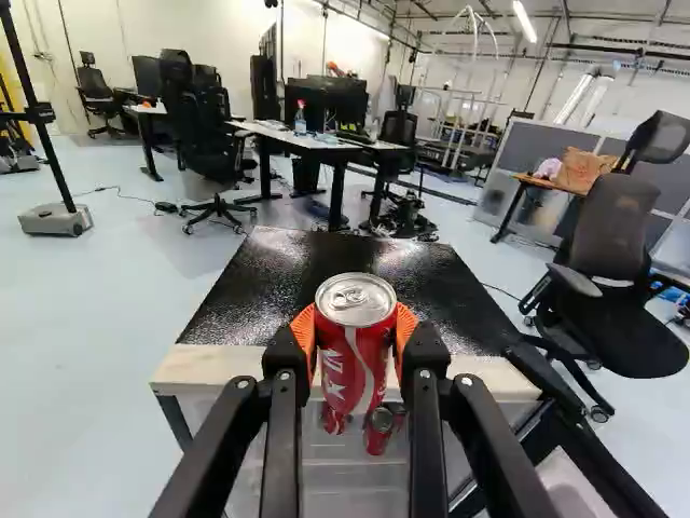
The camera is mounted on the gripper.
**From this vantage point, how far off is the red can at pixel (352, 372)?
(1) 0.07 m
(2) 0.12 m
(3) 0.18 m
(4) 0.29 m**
3

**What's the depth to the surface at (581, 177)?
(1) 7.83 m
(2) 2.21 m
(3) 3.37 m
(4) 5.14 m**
2

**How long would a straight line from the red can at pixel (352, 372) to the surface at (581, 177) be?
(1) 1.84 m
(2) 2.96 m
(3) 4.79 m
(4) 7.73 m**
2

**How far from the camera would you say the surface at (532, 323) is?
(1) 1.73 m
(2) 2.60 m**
1

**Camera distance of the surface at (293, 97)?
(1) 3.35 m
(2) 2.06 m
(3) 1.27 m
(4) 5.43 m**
2

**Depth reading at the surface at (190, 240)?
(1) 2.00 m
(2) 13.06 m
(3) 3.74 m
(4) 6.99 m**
1

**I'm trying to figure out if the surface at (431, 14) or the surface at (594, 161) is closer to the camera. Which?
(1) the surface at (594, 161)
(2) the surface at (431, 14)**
1

